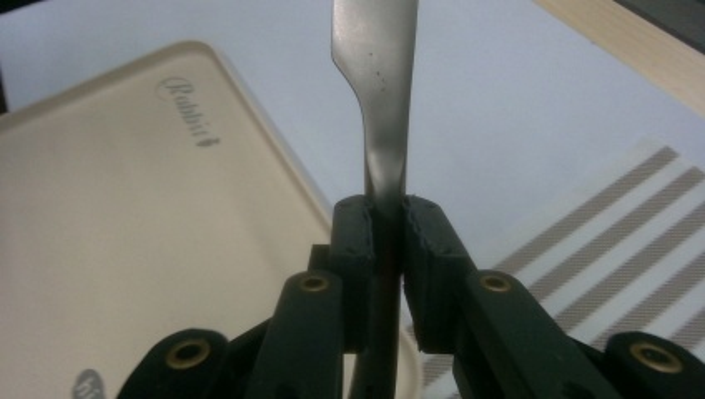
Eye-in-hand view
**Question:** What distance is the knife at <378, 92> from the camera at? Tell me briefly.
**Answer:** Estimated at 8.3 cm.

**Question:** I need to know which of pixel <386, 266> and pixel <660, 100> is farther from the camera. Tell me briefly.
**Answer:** Pixel <660, 100> is the farther one.

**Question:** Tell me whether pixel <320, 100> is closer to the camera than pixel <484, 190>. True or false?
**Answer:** False.

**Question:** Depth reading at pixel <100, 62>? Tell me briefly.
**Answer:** 36.2 cm from the camera.

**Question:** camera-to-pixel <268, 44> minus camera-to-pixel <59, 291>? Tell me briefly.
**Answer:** 11.2 cm more distance.

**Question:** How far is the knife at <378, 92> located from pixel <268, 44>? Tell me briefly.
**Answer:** About 32.3 cm, straight-line.

